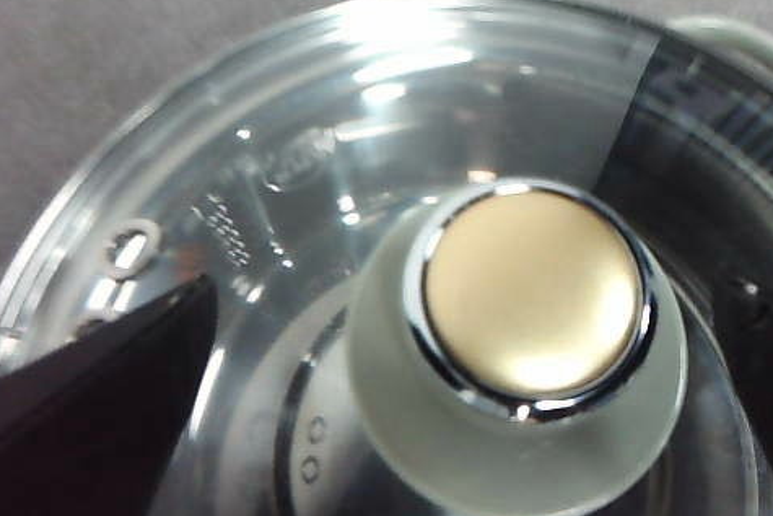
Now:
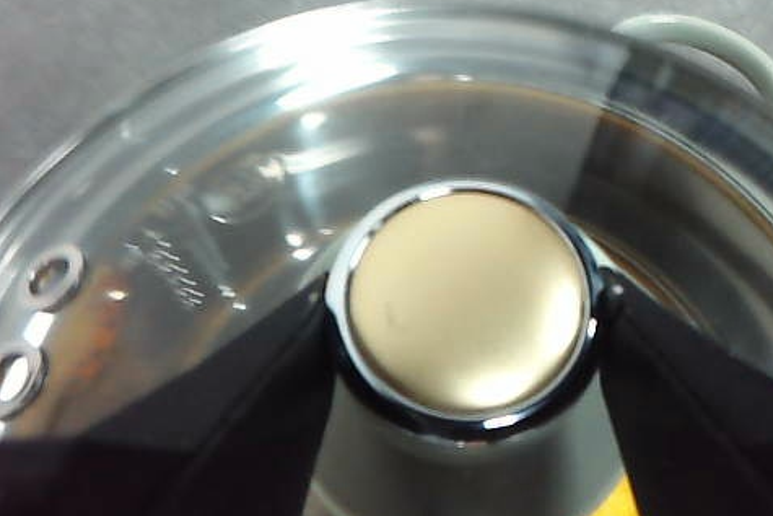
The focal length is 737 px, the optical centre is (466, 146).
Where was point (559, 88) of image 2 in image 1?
[604, 81]
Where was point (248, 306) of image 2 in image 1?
[295, 265]
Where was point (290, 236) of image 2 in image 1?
[340, 203]
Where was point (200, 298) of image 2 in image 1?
[247, 259]
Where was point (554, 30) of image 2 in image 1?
[604, 24]
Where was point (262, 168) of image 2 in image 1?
[316, 141]
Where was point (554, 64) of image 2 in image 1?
[602, 57]
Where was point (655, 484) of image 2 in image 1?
on the gripper
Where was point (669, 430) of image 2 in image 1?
on the gripper
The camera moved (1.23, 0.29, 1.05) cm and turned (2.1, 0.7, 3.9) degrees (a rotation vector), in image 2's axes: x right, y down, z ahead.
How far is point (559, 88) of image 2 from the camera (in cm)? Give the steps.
Match in image 1: (604, 81)
Lens distortion: small
Corrected for the turn = (604, 81) rotated by (-2.1, -0.7, -3.9) degrees = (591, 99)
Disparity in x = 591 - 559 = 32 px
Pixels from centre = 591 - 466 = 125 px
Depth = (focal length × move right - pixels from centre × move ahead) / disparity = (737 × 1.23 - 125 × 1.05) / 32 = (906.51 - 131.25) / 32 = 775.26 / 32 = 24.2 cm
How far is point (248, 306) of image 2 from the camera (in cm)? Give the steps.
Match in image 1: (295, 265)
Lens distortion: small
Corrected for the turn = (295, 265) rotated by (-2.1, -0.7, -3.9) degrees = (294, 305)
Disparity in x = 294 - 248 = 46 px
Pixels from centre = 294 - 466 = -172 px
Depth = (focal length × move right - pixels from centre × move ahead) / disparity = (737 × 1.23 - (-172) × 1.05) / 46 = (906.51 - (-180.6)) / 46 = 1087.11 / 46 = 23.6 cm
